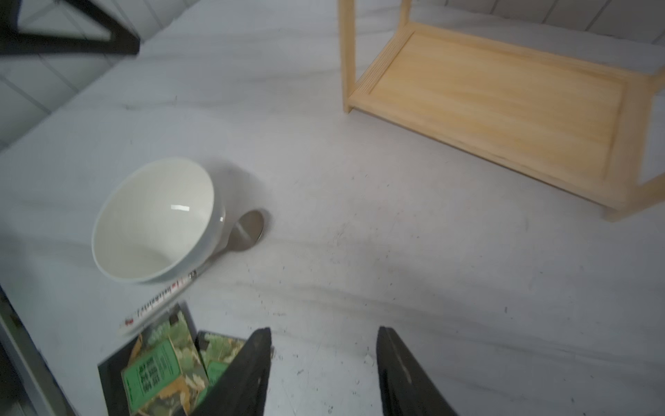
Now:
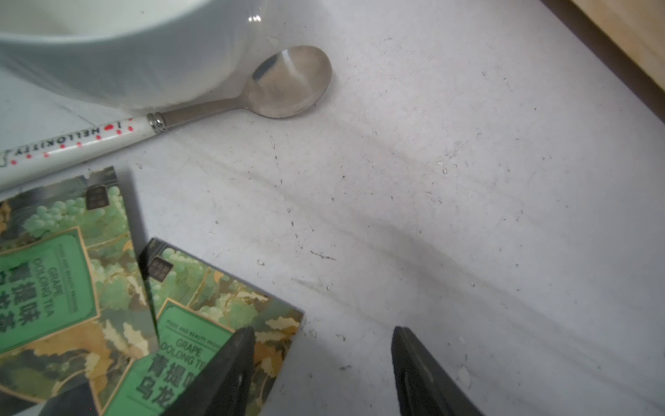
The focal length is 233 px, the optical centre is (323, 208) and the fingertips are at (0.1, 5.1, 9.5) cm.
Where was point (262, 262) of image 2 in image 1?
[250, 327]
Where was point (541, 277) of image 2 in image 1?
[408, 287]
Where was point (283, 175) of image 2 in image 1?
[253, 278]
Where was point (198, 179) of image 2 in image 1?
[214, 294]
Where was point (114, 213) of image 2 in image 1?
[181, 323]
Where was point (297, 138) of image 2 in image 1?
[257, 255]
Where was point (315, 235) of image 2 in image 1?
[274, 304]
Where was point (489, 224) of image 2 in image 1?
[369, 265]
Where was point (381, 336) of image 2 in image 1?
[317, 349]
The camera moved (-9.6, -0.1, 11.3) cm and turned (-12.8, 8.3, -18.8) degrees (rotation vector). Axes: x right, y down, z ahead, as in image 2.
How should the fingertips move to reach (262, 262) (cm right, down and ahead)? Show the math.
In image 1: (250, 327)
Lens distortion: small
Corrected for the turn = (250, 327) rotated by (12.8, -8.3, 18.8) degrees = (192, 239)
Shift in x = 192 − 262 = -70 px
Pixels from centre = 192 − 323 = -131 px
Depth = (focal length × move right − pixels from centre × move ahead) / shift = (233 × (-9.6) − (-131) × 11.3) / (-70) = (-2236.8 − (-1480.3)) / (-70) = -756.5 / (-70) = 10.8 cm
Right of the camera = (x − centre x) × depth / focal length = (262 − 323) × 10.8 / 233 = -2.8 cm
Down from the camera = (y − centre y) × depth / focal length = (262 − 208) × 10.8 / 233 = 2.5 cm
Offset = (right, down, depth) − fingertips = (-2.8, 2.5, 10.8) − (0.1, 5.1, 9.5) = (-2.9, -2.6, 1.3) cm
Would the fingertips close on that exact spot? no
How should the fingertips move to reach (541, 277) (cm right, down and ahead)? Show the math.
In image 1: (408, 287)
Lens distortion: small
Corrected for the turn = (408, 287) rotated by (12.8, -8.3, 18.8) degrees = (349, 247)
Shift in x = 349 − 541 = -192 px
Pixels from centre = 349 − 323 = 26 px
Depth = (focal length × move right − pixels from centre × move ahead) / shift = (233 × (-9.6) − 26 × 11.3) / (-192) = (-2236.8 − 293.8) / (-192) = -2530.6 / (-192) = 13.2 cm
Right of the camera ≈ 12.5 cm
Down from the camera ≈ 3.7 cm
Offset = (right, down, depth) − fingertips = (12.5, 3.7, 13.2) − (0.1, 5.1, 9.5) = (12.4, -1.4, 3.7) cm
Would the fingertips close on that exact spot? no
